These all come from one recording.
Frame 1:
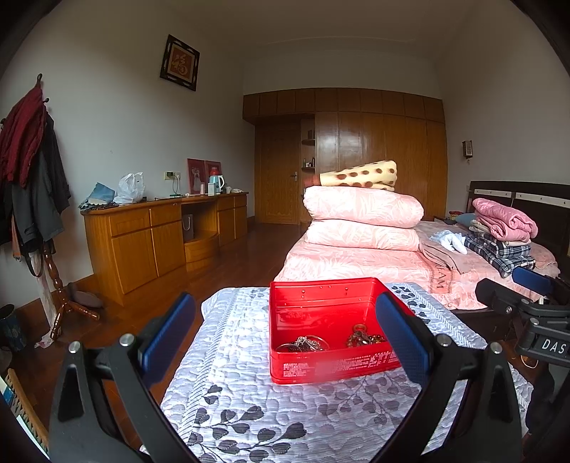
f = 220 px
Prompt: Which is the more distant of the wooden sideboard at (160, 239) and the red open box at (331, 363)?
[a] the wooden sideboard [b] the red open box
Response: a

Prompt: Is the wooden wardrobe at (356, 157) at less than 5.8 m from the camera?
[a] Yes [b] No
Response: a

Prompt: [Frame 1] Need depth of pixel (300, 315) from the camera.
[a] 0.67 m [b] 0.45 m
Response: b

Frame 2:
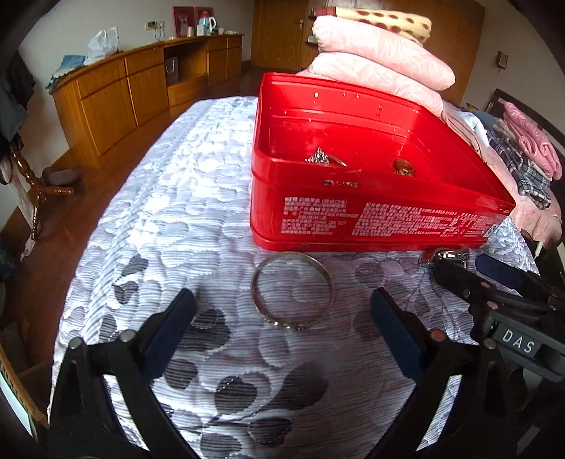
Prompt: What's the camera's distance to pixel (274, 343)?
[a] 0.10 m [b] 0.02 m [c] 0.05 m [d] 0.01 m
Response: a

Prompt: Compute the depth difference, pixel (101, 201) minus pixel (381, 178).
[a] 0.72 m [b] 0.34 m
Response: a

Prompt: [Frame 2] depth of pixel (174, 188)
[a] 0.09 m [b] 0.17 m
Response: b

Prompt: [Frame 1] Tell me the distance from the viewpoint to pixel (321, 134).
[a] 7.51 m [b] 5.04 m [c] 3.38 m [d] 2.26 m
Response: c

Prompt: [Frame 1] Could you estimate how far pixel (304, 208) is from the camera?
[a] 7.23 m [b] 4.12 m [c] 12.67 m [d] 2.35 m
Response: b

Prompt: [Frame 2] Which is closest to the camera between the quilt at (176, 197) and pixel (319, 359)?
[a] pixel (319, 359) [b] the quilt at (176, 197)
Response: a

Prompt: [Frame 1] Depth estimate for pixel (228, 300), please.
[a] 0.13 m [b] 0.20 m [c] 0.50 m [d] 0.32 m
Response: c

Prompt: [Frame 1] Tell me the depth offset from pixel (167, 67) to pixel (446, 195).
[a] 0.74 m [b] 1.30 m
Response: b

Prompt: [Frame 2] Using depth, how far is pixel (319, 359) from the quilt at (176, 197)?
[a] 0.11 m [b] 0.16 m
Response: b

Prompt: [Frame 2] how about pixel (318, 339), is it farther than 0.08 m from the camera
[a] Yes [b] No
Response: a

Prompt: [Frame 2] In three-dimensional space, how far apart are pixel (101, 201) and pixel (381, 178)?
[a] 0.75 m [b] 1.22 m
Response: b

